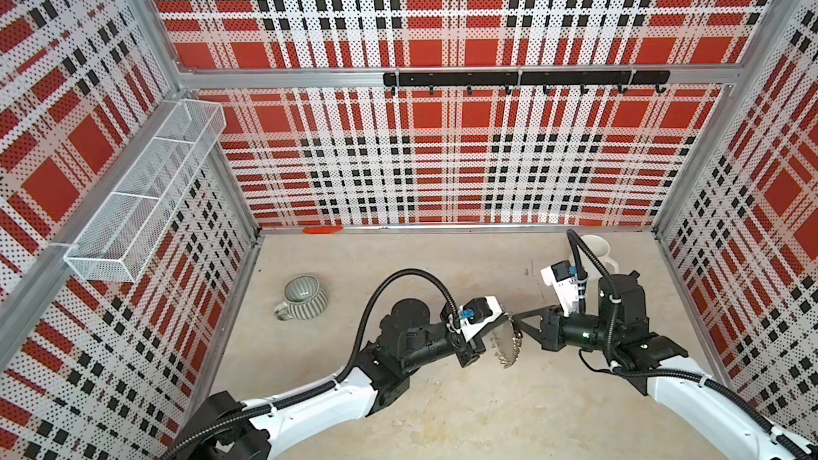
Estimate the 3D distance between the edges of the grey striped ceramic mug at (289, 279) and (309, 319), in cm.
12.1
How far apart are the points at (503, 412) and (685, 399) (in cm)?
42.7
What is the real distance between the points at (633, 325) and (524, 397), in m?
0.35
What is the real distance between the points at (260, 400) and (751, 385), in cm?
98.6
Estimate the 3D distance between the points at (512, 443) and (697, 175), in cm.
80.9
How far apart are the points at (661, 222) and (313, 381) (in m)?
1.09
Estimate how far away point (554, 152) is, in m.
1.11
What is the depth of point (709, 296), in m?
1.07
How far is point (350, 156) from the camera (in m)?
1.12
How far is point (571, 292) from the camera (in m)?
0.73
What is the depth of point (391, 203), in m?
1.26
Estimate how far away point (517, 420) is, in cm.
88.6
